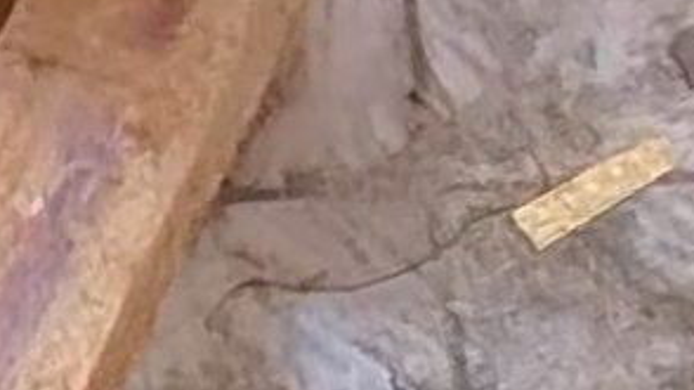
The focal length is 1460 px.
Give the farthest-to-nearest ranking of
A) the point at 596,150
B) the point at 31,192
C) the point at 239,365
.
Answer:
the point at 596,150 > the point at 239,365 > the point at 31,192

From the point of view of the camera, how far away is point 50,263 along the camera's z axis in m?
0.333

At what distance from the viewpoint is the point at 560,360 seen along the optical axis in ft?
1.432

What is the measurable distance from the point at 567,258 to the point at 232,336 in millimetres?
108

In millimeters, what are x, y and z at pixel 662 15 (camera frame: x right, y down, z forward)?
(109, -62, 507)

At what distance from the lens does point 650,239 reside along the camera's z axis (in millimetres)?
460

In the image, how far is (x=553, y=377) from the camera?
433 millimetres

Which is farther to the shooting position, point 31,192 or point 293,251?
point 293,251

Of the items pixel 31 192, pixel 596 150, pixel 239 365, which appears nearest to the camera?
pixel 31 192

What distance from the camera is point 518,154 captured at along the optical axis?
475mm

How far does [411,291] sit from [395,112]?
6.7 cm

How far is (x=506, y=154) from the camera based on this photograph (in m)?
0.475

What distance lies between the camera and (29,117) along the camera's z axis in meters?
0.350

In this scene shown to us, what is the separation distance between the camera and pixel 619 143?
47.6cm

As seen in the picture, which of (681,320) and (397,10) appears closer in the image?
(681,320)

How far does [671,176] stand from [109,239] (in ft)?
0.690

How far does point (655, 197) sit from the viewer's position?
1.536ft

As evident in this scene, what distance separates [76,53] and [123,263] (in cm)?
5.9

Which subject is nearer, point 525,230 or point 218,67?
point 218,67

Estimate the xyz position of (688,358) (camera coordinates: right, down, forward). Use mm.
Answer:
(103, 49, 437)

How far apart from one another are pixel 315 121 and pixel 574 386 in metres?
0.121

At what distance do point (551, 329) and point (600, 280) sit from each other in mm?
24

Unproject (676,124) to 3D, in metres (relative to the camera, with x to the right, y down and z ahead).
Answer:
(0.109, -0.023, 0.483)
